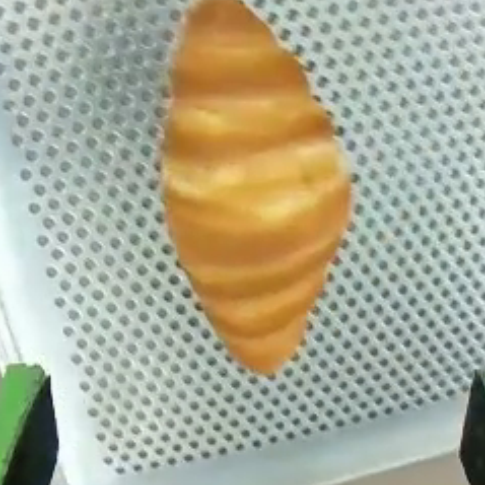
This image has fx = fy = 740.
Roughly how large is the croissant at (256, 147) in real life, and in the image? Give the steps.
Physical size ≈ 13.7 cm
Edges: (256, 17), (256, 370)
Apparent size = 370 - 17 = 353 px
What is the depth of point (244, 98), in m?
0.25
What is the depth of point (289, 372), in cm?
32.2
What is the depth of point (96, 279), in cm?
29.3
